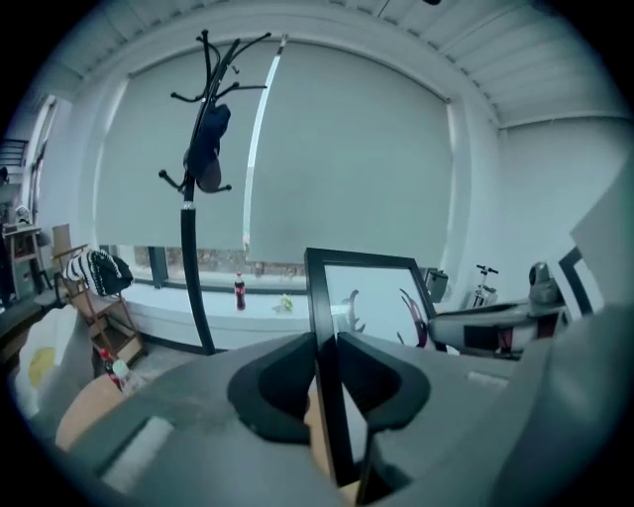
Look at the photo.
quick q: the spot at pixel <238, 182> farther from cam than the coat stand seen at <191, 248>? yes
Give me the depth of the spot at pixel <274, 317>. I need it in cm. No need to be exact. around 85 centimetres
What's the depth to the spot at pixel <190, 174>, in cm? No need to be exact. around 31 centimetres
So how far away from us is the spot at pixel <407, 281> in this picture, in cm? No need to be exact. around 15 centimetres
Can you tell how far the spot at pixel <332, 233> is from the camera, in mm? around 981 millimetres
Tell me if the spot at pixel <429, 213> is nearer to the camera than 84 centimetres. no
